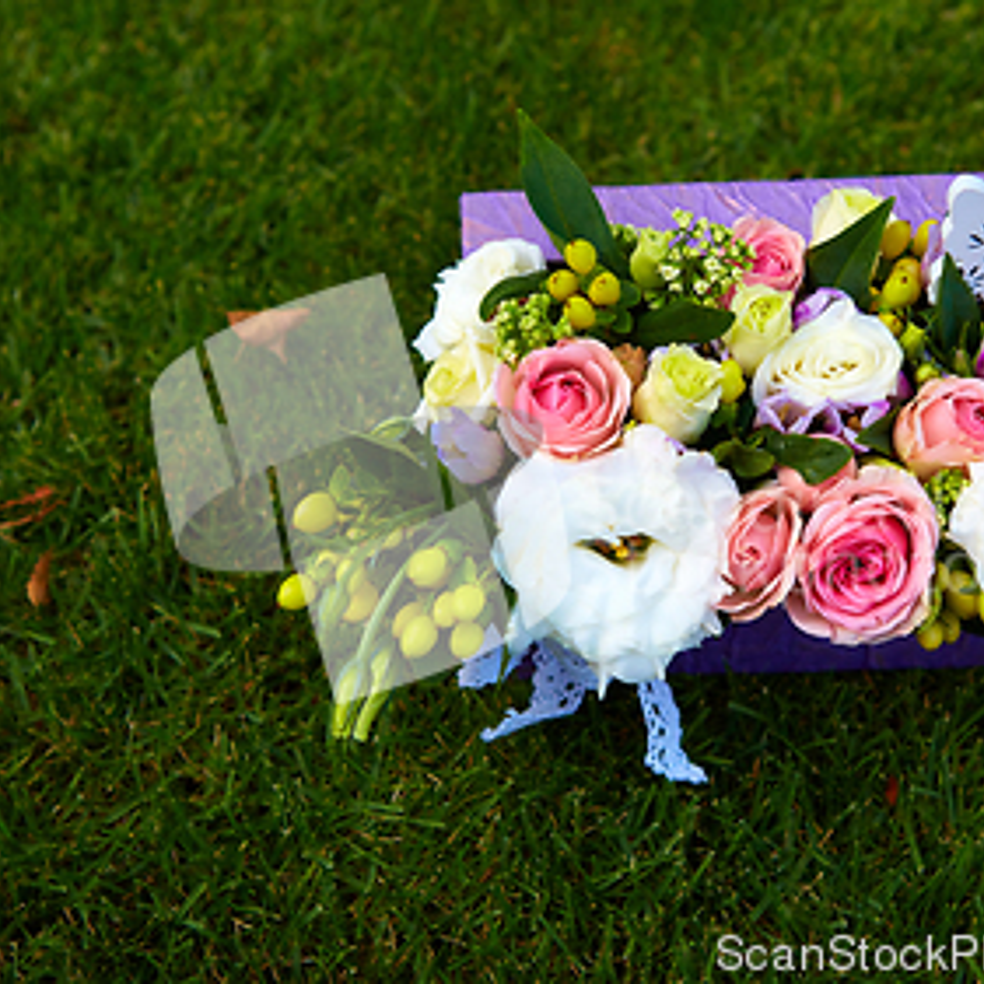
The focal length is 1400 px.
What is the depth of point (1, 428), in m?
0.586
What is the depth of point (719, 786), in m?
0.508
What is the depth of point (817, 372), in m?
0.406
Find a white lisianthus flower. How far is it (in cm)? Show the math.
Pixel: (614, 551)
Edge pixels: (523, 642), (698, 453)
Apparent span = √((698 − 523)² + (642 − 453)²) = 258 px
Actual span ≈ 7.1 cm
Depth = focal length × actual span / apparent span = 1400 × 7.1 / 258 = 38.5 cm
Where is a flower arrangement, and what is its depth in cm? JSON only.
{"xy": [835, 428], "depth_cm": 41.4}
